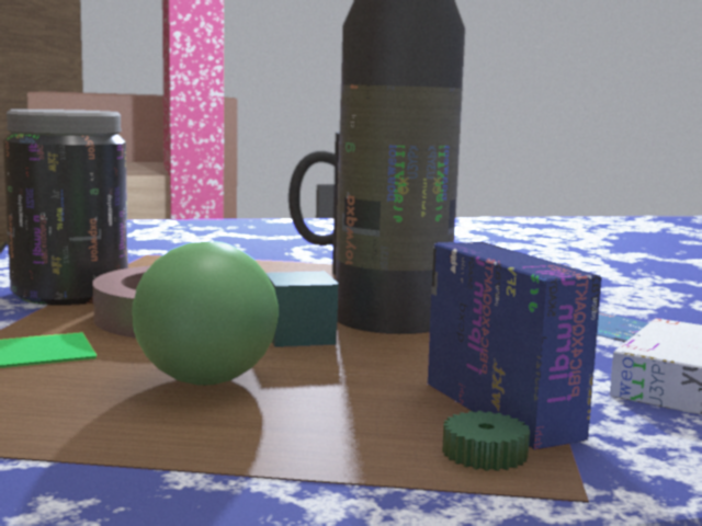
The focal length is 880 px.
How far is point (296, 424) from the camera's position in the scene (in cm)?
39.0

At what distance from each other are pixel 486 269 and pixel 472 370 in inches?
1.97

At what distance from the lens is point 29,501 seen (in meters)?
0.312

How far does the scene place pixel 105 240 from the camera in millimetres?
590

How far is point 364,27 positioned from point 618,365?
240mm

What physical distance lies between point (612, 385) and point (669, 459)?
0.077 metres

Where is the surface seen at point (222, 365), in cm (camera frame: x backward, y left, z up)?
(-41.3, 6.0, -4.8)

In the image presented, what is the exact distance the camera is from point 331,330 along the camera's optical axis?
1.682ft

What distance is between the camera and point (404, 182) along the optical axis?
524 millimetres

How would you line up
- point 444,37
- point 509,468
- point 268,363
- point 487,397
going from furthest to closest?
1. point 444,37
2. point 268,363
3. point 487,397
4. point 509,468

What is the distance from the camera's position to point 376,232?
20.95 inches

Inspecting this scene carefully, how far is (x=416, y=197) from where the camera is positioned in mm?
527

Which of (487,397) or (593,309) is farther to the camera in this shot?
(487,397)

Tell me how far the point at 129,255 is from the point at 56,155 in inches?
8.70

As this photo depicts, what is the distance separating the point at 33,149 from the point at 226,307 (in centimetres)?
23.5

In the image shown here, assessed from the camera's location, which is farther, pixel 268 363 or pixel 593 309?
pixel 268 363

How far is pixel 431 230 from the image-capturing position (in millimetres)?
535

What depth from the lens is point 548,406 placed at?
14.44 inches

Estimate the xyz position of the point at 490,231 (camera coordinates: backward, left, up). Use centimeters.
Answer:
(-97.7, -15.5, 3.5)

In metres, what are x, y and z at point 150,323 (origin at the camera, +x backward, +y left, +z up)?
(-0.408, 0.093, -0.028)

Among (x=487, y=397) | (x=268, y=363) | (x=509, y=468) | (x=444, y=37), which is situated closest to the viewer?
(x=509, y=468)

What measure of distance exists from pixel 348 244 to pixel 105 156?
17.4 cm

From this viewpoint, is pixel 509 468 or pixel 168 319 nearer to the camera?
pixel 509 468
